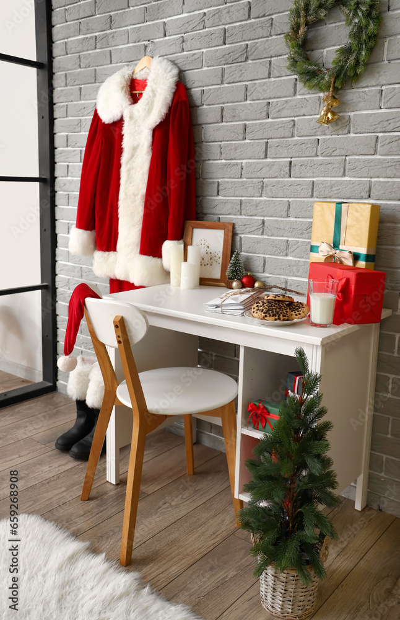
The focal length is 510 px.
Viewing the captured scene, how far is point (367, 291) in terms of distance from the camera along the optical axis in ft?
5.44

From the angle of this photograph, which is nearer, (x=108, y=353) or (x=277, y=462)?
(x=277, y=462)

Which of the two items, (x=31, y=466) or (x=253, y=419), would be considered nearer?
(x=253, y=419)

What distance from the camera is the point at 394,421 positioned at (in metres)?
1.94

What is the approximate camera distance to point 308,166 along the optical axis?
2.01m

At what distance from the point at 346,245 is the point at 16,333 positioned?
224 cm

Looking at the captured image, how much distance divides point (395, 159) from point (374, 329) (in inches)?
24.0

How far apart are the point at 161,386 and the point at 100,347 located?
0.27 meters

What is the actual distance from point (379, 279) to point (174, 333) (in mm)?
943

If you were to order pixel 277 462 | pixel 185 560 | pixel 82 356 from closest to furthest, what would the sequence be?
1. pixel 277 462
2. pixel 185 560
3. pixel 82 356

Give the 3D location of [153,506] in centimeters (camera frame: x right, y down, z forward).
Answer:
(-18, 76, 198)

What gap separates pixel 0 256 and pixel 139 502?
1.75 meters

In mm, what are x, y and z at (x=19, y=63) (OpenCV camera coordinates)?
(-973, -1326, 2756)

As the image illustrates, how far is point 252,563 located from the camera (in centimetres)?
168

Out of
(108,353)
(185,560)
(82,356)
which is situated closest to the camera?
(185,560)

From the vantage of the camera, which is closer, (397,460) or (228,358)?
(397,460)

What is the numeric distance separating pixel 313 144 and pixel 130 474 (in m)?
1.39

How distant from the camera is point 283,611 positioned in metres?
1.44

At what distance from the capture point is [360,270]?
1646 millimetres

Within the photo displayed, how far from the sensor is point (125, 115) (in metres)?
2.39

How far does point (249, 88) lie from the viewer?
83.4 inches

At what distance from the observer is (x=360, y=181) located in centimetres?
189

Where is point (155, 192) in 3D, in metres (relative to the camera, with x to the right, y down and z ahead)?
(-0.20, -0.53, 2.32)
